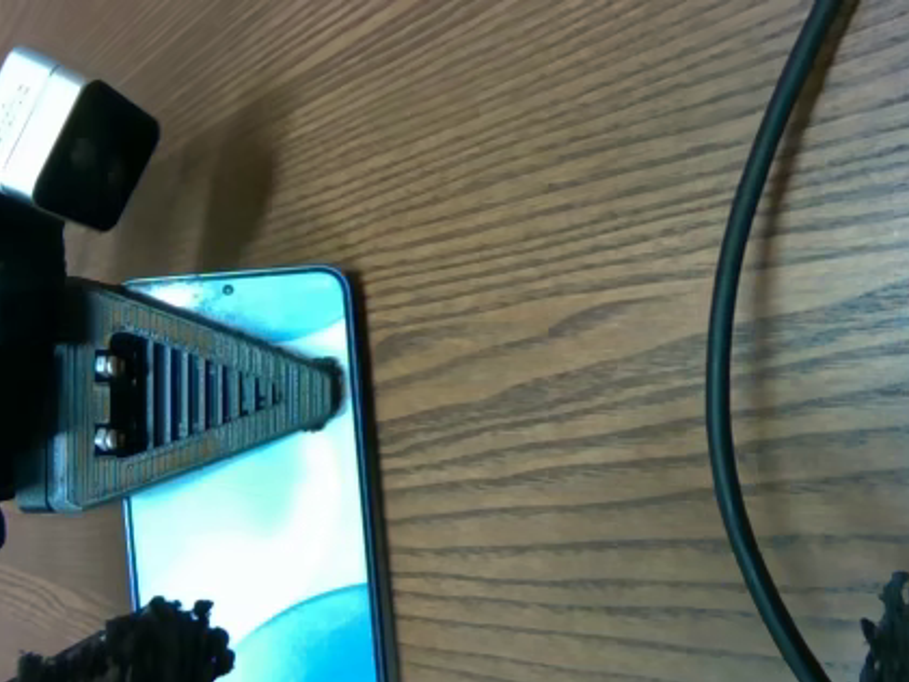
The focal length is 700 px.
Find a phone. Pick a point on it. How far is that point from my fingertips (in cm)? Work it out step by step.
Where the fingertips would meet: pixel (541, 642), depth ≈ 9.5 cm
Phone: pixel (253, 536), depth ≈ 21.8 cm
Ahead = object depth - fingertip depth = 21.8 - 9.5 = 12.3 cm
Right of the fingertips ≈ -9.0 cm
Down from the fingertips ≈ 1.2 cm
Straight-line distance = sqrt(ahead^2 + right^2 + down^2) = sqrt(12.3^2 + (-9.0)^2 + 1.2^2) = 15.3 cm
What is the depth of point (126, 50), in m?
0.32
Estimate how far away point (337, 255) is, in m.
0.23
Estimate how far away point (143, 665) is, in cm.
7.9
